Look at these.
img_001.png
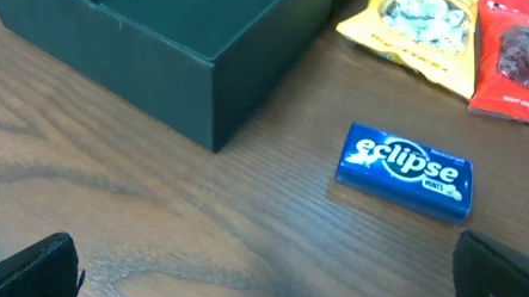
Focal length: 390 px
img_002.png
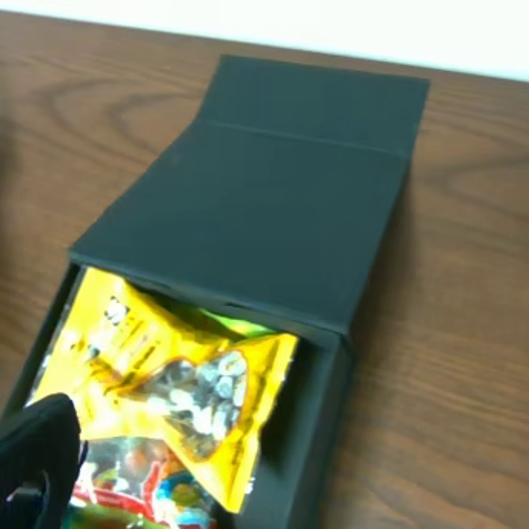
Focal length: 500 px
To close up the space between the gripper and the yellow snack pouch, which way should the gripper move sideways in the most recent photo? left
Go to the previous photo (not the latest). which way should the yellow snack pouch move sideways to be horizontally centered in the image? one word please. left
